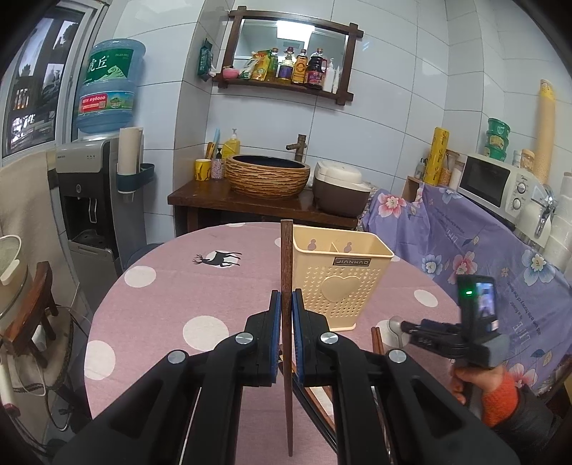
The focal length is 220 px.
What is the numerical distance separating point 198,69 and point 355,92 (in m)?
0.858

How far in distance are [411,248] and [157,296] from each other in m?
0.925

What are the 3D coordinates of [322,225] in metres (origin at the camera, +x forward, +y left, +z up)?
(0.898, -0.147, 0.058)

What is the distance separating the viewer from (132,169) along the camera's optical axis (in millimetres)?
592

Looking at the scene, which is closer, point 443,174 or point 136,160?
point 136,160

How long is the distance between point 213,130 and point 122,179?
66.5cm

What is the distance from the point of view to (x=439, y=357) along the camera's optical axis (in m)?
0.284

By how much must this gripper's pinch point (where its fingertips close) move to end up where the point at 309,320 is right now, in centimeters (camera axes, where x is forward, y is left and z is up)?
(-3.9, -1.0, -0.1)

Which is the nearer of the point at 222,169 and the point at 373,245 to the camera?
the point at 373,245

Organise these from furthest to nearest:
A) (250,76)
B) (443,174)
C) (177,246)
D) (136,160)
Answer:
(443,174), (250,76), (136,160), (177,246)

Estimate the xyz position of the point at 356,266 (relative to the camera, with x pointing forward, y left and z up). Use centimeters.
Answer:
(27.2, -9.0, -3.4)

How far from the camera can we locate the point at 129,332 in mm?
249

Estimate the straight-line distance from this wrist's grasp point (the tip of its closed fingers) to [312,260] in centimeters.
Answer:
13.1

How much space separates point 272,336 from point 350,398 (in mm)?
42

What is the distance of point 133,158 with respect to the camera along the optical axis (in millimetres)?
579

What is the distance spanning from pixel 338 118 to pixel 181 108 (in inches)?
32.77

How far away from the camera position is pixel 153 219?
896 millimetres

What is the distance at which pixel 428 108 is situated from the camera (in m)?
1.027

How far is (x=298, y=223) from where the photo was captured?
0.894 metres

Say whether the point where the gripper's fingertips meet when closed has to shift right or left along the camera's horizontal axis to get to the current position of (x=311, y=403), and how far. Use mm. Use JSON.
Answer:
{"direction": "right", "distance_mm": 31}

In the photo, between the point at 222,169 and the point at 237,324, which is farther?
the point at 222,169

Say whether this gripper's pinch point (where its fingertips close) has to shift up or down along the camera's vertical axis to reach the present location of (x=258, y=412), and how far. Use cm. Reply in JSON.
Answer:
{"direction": "down", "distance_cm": 16.9}

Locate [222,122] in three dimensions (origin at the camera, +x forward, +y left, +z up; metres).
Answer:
(1.069, 0.360, 0.658)

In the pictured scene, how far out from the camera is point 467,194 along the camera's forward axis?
0.824 m

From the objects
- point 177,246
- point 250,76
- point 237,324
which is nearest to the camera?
point 237,324

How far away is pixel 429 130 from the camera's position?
1100mm

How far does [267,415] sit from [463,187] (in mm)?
1250
